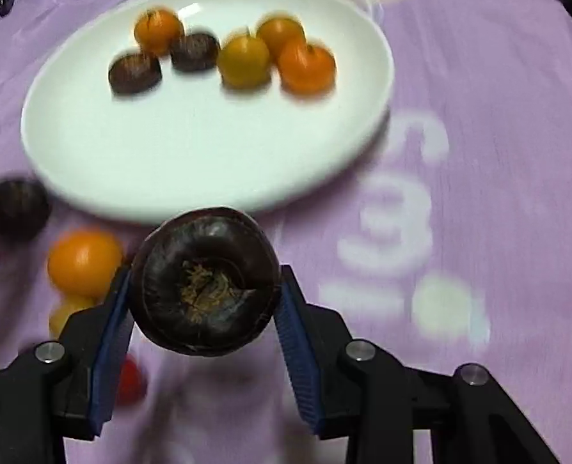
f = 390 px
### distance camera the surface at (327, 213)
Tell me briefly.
Roughly 207 mm from the viewpoint.

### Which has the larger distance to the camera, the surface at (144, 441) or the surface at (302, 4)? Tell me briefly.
The more distant is the surface at (302, 4).

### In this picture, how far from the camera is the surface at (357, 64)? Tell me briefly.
Somewhere near 246 mm.

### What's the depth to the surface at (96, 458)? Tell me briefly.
The depth is 141 mm.

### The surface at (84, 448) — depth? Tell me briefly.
Somewhere near 143 mm.

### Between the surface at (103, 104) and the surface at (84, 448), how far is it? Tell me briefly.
About 230 mm apart.

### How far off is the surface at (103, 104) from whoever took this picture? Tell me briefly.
Somewhere near 254 mm.

